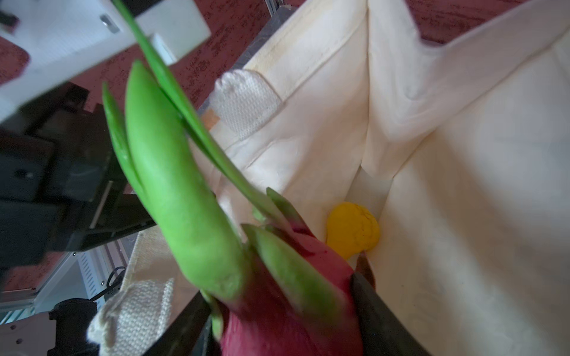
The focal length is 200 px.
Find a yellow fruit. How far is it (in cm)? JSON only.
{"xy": [353, 229], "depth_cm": 27.1}
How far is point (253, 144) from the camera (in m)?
0.14
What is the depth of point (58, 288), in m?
0.51
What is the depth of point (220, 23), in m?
0.53
